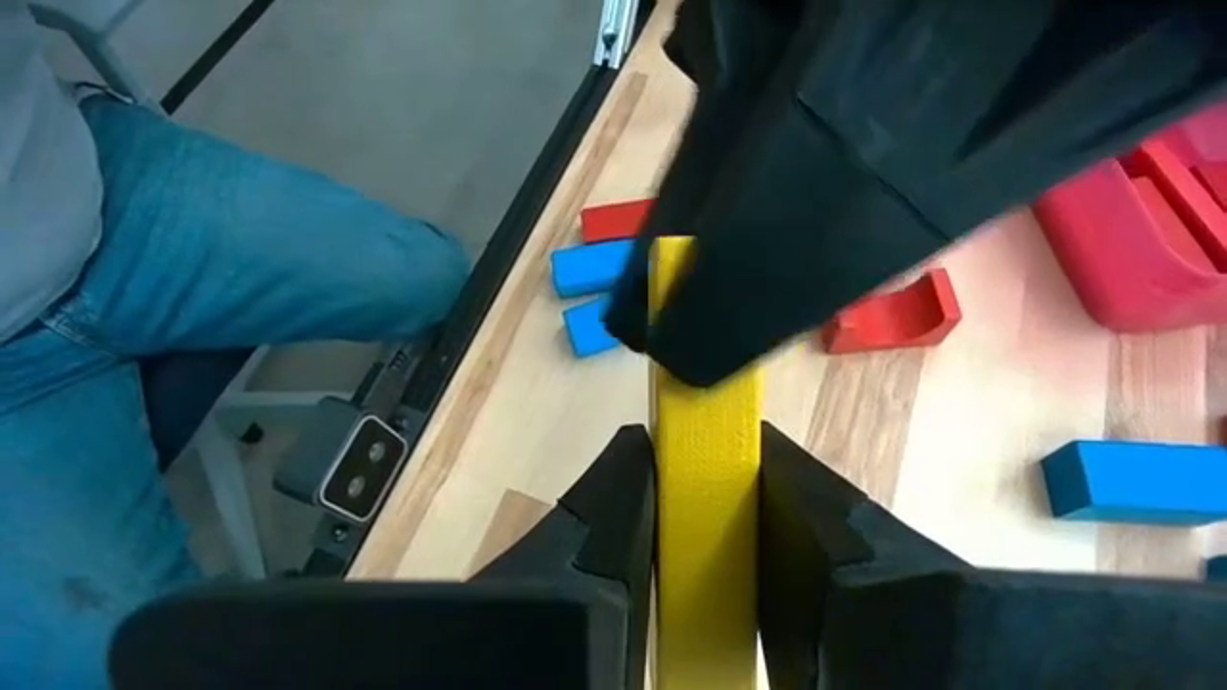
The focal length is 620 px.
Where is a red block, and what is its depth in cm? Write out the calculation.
Pixel: (909, 317)
Edges: (828, 351), (955, 297)
Apparent size = √((955 - 828)² + (351 - 297)²) = 138 px
True size ≈ 6.5 cm
Distance = focal length × true size / apparent size = 620 × 6.5 / 138 = 29.2 cm
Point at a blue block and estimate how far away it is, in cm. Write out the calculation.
Pixel: (1118, 480)
Edges: (1132, 521), (1136, 442)
Apparent size = √((1136 - 1132)² + (521 - 442)²) = 79 px
True size ≈ 3.3 cm
Distance = focal length × true size / apparent size = 620 × 3.3 / 79 = 25.9 cm
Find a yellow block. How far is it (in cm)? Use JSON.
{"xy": [704, 420], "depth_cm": 8.6}
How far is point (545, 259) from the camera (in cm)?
36.5
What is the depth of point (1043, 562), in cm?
27.3
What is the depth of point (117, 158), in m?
0.544
